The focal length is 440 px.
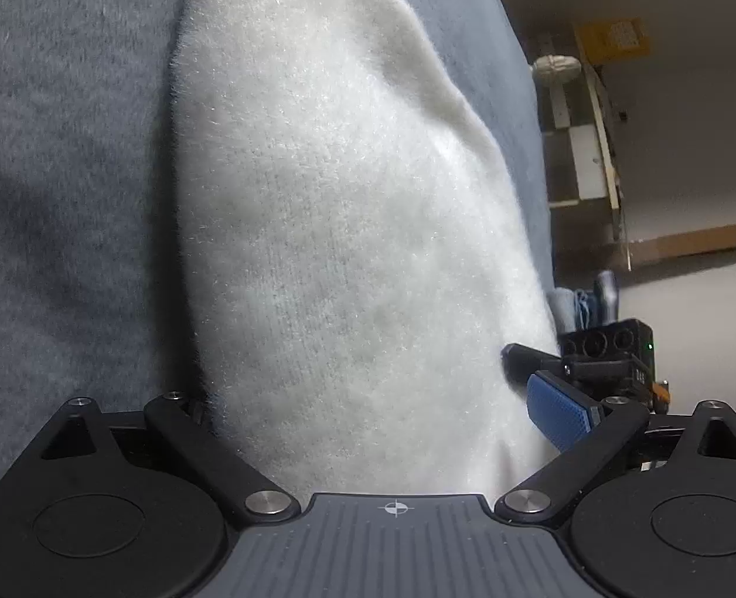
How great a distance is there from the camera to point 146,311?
118 millimetres

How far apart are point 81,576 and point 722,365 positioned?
6.748 feet

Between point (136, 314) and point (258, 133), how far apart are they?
6.8cm

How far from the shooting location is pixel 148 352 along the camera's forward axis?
0.118 meters

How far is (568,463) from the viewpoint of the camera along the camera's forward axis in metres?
0.075

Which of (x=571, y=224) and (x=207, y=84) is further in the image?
(x=571, y=224)

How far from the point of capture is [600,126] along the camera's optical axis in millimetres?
1342

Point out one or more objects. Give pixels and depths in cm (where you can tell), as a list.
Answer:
- white fluffy garment (338, 215)
- grey-blue blanket (45, 121): 8.7 cm

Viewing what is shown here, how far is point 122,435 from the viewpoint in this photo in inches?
3.46

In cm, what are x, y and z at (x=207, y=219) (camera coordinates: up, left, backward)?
(2.2, 4.6, -11.8)

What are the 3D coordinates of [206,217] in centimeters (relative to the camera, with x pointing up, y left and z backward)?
(2.3, 4.7, -11.8)

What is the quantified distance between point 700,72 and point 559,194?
4.229ft

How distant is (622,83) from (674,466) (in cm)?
229.9

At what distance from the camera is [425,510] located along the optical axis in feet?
0.216

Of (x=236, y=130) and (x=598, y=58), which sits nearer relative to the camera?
(x=236, y=130)

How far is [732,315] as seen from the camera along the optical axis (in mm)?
1394

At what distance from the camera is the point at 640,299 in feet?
5.332

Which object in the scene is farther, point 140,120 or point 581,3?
point 581,3
